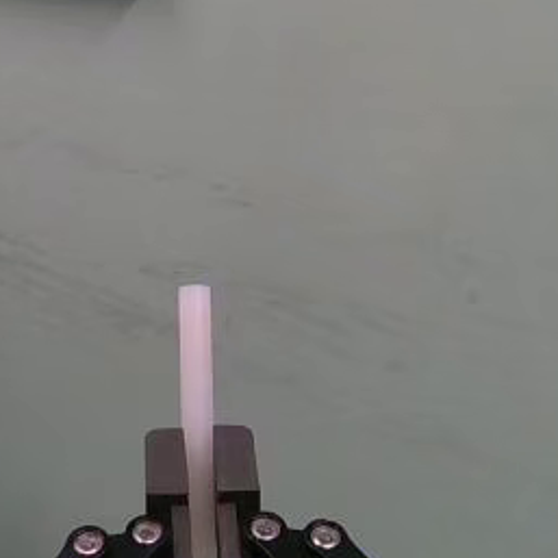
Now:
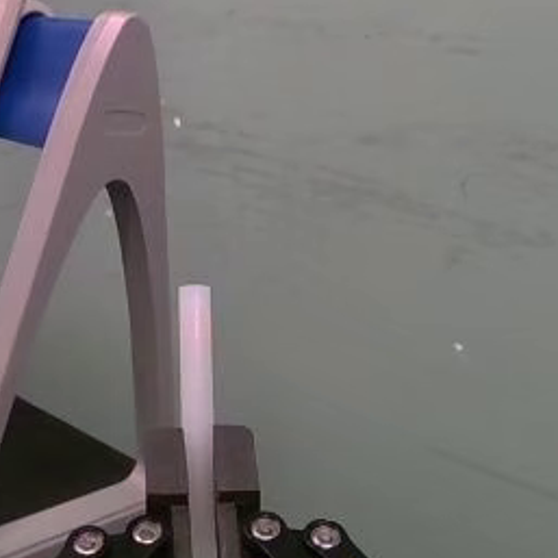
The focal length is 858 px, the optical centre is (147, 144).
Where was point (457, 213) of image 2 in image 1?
[218, 348]
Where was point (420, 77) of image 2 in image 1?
[200, 220]
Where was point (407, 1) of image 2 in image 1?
[196, 150]
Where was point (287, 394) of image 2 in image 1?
[47, 505]
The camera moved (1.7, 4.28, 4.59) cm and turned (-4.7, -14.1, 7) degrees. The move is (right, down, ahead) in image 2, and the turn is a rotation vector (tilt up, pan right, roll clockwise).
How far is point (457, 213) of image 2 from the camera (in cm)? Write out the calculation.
In image 1: (218, 348)
Lens distortion: small
With the camera's turn undone = (218, 348) rotated by (4.7, 14.1, -7) degrees = (458, 260)
Parallax in y = 260 − 213 = 47 px
Pixels from centre = 260 − 144 = 116 px
Depth = (focal length × move down − pixels from centre × move ahead) / parallax = (858 × 4.28 − 116 × 4.59) / 47 = (3672.24 − 532.44) / 47 = 3139.8 / 47 = 66.8 cm
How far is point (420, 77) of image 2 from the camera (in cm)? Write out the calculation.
In image 1: (200, 220)
Lens distortion: small
With the camera's turn undone = (200, 220) rotated by (4.7, 14.1, -7) degrees = (424, 131)
Parallax in y = 131 − 77 = 54 px
Pixels from centre = 131 − 144 = -13 px
Depth = (focal length × move down − pixels from centre × move ahead) / parallax = (858 × 4.28 − (-13) × 4.59) / 54 = (3672.24 − (-59.67)) / 54 = 3731.91 / 54 = 69.1 cm
